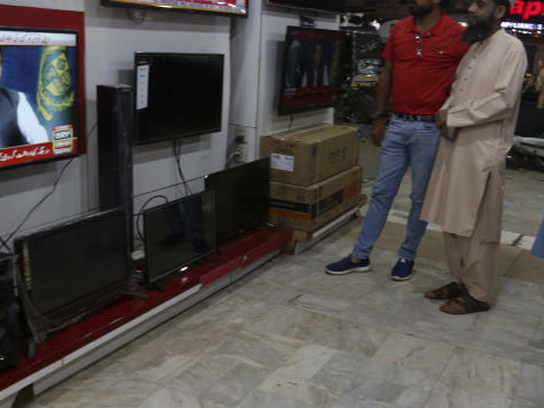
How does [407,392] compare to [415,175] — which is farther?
[415,175]

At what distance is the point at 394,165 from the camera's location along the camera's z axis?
376 centimetres

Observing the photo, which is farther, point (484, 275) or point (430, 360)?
point (484, 275)

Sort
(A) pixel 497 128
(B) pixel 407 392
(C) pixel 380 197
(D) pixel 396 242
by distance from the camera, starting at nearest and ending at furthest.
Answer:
1. (B) pixel 407 392
2. (A) pixel 497 128
3. (C) pixel 380 197
4. (D) pixel 396 242

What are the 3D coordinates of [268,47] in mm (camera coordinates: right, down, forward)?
(-13, -1086, 4349)

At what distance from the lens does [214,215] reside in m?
3.50

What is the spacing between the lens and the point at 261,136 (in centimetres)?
434

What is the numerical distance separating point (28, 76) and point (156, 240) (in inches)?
36.2

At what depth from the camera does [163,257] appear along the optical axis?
3.15 meters

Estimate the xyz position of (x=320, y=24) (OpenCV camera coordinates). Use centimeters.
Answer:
(40, -144, 498)

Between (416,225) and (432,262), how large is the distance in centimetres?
50

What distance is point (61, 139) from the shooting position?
9.45 feet

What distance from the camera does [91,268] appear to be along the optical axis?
2.78 meters

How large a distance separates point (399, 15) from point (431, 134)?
13.2 m

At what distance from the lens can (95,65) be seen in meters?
3.19

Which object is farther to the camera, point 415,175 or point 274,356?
point 415,175

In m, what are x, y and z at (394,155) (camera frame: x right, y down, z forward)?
(0.76, -0.30, 3.75)

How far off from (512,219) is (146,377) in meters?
3.80

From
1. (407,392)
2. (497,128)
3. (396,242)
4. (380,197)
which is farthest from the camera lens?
(396,242)

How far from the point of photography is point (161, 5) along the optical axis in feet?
10.8

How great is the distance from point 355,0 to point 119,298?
15.0 metres

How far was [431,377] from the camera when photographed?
2713 millimetres

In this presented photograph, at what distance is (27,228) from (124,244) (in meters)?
0.44
